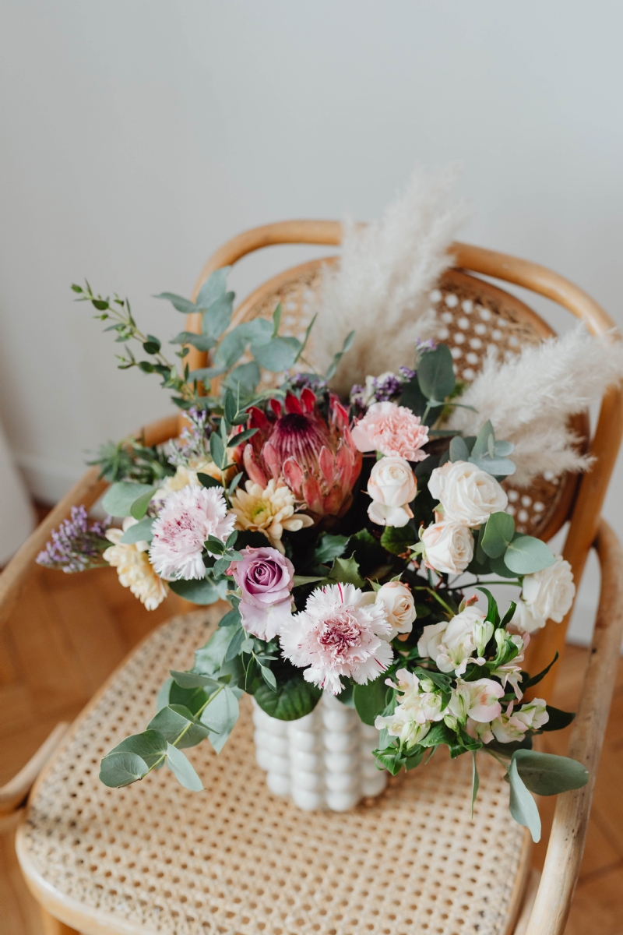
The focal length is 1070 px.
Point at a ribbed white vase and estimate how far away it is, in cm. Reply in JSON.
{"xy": [319, 756], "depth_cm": 92.9}
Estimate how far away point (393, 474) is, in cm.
75.4
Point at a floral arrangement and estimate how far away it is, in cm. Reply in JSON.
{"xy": [328, 555], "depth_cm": 78.4}
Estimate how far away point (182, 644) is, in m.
1.11
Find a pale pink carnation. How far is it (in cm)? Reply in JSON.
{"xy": [338, 637], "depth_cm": 71.2}
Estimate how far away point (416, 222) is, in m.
0.91
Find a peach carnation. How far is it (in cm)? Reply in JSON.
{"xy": [392, 432], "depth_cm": 77.5}
